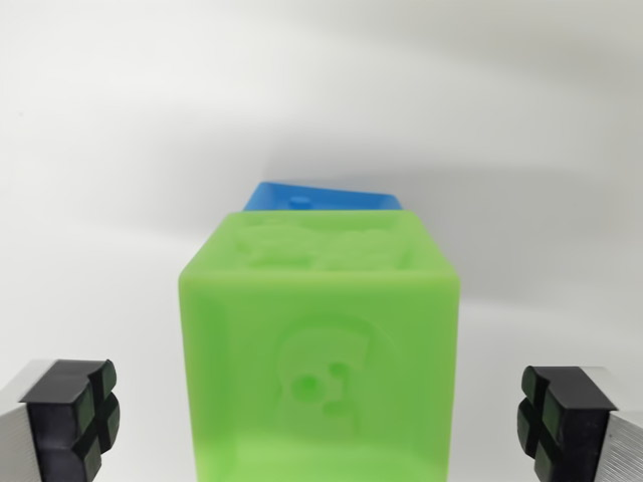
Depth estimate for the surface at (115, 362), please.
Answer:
About 21.9 centimeters.
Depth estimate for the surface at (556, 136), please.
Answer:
About 19.1 centimeters.
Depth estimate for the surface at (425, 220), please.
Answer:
About 20.1 centimeters.
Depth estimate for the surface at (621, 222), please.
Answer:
About 20.0 centimeters.
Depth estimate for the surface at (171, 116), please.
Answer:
About 19.0 centimeters.
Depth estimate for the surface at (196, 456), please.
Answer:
About 10.8 centimeters.
